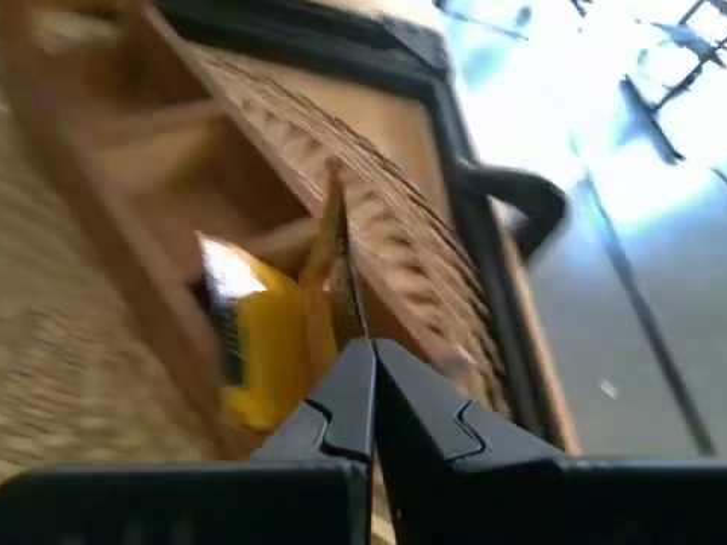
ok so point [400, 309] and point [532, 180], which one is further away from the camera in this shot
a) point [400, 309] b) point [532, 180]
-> b)
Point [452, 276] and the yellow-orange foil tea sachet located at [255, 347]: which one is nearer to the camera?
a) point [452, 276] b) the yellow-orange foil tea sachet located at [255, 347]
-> b)
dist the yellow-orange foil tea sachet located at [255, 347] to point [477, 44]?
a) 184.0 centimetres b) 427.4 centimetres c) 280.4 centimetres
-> c)
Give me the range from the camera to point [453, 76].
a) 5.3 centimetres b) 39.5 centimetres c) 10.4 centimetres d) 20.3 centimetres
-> b)
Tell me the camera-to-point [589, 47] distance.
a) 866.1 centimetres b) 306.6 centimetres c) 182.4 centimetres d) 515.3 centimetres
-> b)
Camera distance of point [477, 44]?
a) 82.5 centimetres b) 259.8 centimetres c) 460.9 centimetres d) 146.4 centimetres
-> b)
